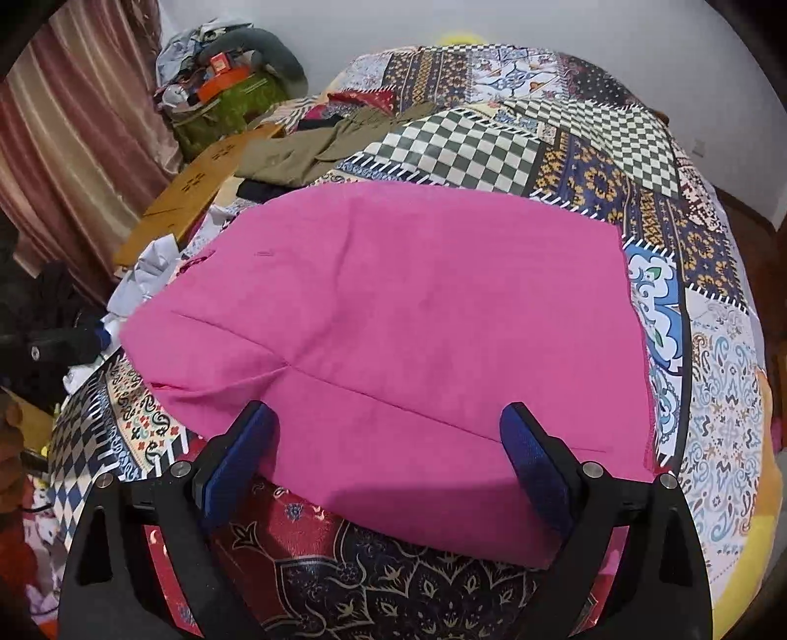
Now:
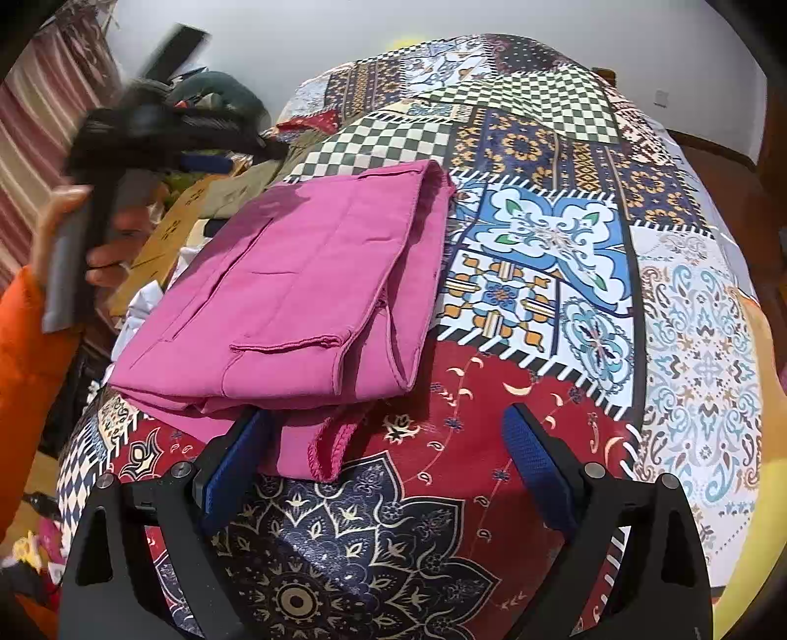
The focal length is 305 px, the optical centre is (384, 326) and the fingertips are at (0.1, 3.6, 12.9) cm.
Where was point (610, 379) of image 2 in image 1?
[661, 430]
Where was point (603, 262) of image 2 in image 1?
[662, 319]
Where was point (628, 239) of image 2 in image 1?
[683, 301]
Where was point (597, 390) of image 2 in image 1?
[652, 438]
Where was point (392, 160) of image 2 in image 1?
[478, 164]
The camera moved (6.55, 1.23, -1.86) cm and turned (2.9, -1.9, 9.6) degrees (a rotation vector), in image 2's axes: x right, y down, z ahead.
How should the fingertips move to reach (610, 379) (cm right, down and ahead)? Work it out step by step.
In image 1: (661, 430)
Lens distortion: too large to triangulate
Estimated depth ≈ 13.7 cm
Right of the camera ≈ 12.9 cm
Down from the camera ≈ 3.1 cm
From the fingertips = (right, down, depth) - fingertips = (12.9, 3.1, 13.7) - (0.1, 3.6, 12.9) = (12.8, -0.5, 0.8) cm
Would closing now pinch that exact spot? no
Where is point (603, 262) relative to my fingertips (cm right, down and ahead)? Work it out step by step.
In image 1: (662, 319)
Lens distortion: too large to triangulate
Estimated depth ≈ 18.5 cm
Right of the camera ≈ 16.7 cm
Down from the camera ≈ -4.9 cm
From the fingertips = (right, down, depth) - fingertips = (16.7, -4.9, 18.5) - (0.1, 3.6, 12.9) = (16.6, -8.5, 5.6) cm
Would closing now pinch that exact spot? no
